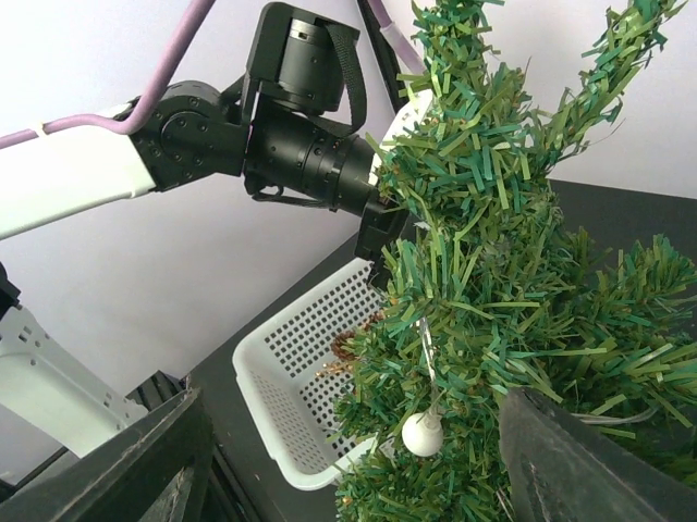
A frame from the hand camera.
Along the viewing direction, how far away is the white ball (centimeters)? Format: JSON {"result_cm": 15.0}
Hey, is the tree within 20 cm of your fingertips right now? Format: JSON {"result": true}
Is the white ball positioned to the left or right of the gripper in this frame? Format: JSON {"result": "right"}
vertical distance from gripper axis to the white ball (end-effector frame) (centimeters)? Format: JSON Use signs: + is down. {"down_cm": 4.7}
